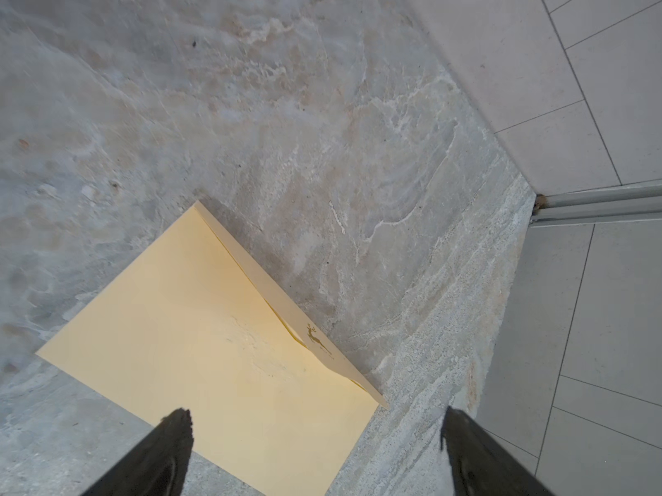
Measured in 3D, the distance from the spot at pixel (x=374, y=270) to the spot at pixel (x=581, y=185) is 35 cm.
The spot at pixel (x=581, y=185) is at a depth of 40 cm.
For the spot at pixel (x=464, y=172) versus the spot at pixel (x=131, y=260), closer to the camera is the spot at pixel (x=131, y=260).
